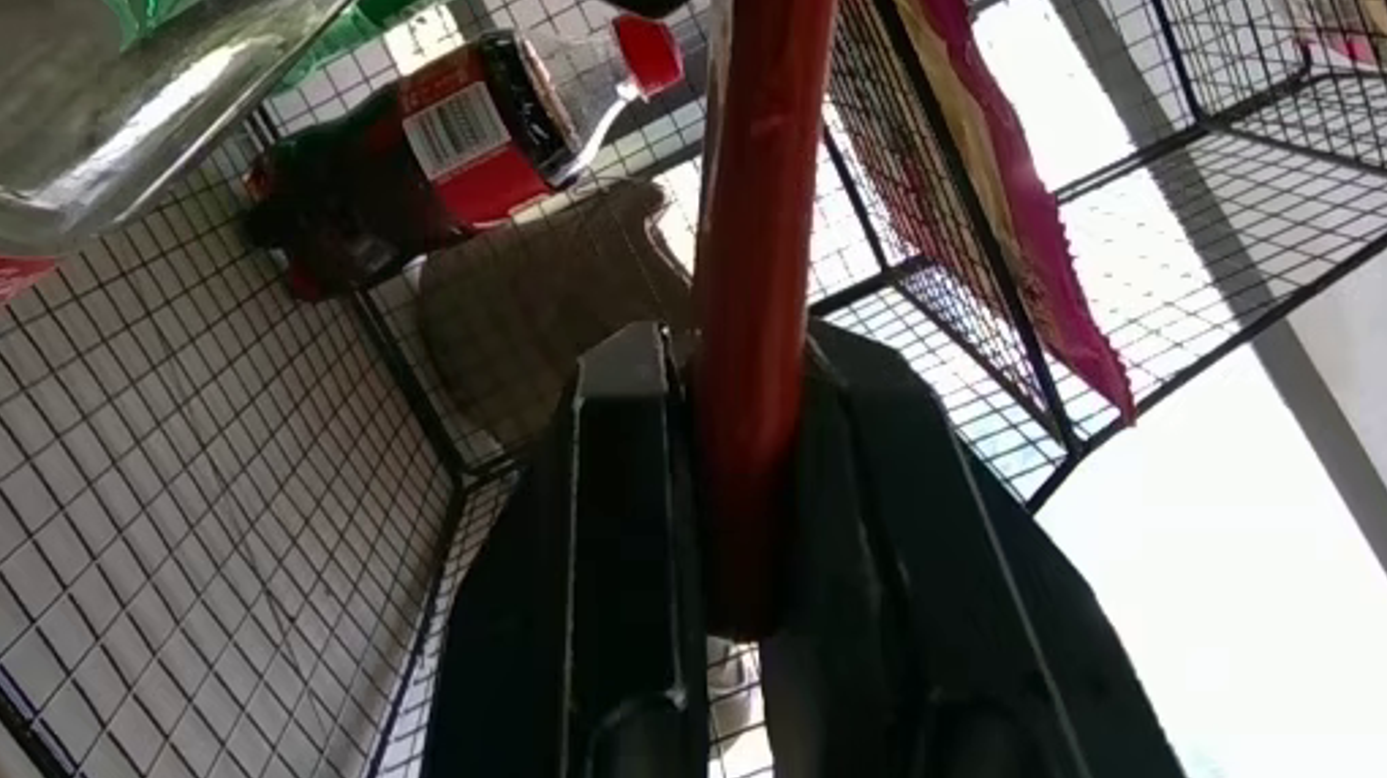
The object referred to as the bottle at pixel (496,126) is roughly 15 cm long.
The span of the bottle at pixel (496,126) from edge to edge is 6 cm.
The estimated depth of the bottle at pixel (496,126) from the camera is 34 cm.
